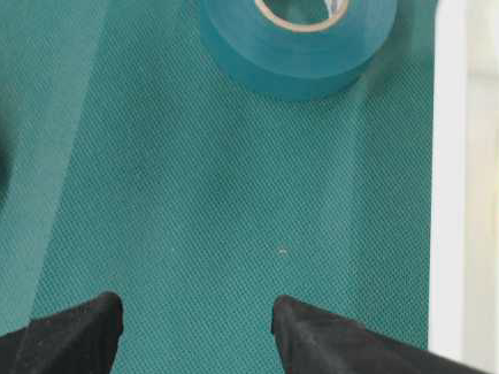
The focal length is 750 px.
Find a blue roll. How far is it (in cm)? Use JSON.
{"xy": [285, 62], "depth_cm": 25.9}
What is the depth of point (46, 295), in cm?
24.9
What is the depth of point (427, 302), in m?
0.265
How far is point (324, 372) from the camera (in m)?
0.114
